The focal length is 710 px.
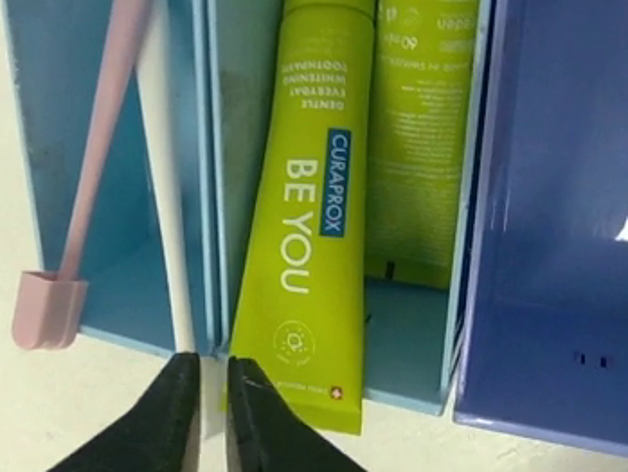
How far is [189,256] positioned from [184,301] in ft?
0.051

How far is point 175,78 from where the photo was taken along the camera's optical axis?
247 millimetres

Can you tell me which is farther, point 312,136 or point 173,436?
point 312,136

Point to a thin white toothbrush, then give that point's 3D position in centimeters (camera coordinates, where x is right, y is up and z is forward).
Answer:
[162, 191], at (-5.2, 1.5, 23.9)

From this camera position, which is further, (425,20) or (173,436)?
(425,20)

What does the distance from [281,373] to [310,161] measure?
0.215 feet

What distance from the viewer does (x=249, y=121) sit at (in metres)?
0.224

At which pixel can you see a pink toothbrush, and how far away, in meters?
(103, 83), 0.242 meters

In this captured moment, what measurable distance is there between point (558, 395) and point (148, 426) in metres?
0.152

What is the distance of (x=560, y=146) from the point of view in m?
0.245

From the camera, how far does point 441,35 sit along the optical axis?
0.225 m

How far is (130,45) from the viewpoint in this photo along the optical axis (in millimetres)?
239

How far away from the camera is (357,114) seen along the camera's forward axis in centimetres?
22.2

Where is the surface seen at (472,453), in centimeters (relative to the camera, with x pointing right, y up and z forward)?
(6.6, -9.1, 30.1)

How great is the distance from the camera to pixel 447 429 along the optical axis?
30.1cm

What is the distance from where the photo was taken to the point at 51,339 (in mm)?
236

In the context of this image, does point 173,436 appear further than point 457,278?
No

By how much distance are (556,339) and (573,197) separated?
0.048 meters

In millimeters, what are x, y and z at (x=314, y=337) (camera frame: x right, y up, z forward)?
(0, -31, 215)
